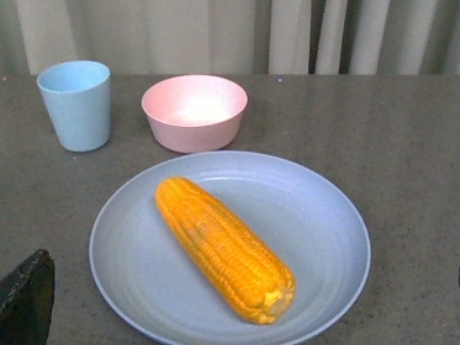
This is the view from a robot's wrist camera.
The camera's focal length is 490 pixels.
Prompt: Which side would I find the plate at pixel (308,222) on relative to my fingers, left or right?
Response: Right.

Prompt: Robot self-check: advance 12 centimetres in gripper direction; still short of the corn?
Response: Yes.

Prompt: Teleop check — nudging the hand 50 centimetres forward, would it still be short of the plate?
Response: No.

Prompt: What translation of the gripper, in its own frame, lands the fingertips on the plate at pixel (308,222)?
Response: 7.6 centimetres right, 20.9 centimetres down, 27.8 centimetres forward.

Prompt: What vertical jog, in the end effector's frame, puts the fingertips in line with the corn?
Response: 17.7 centimetres down.

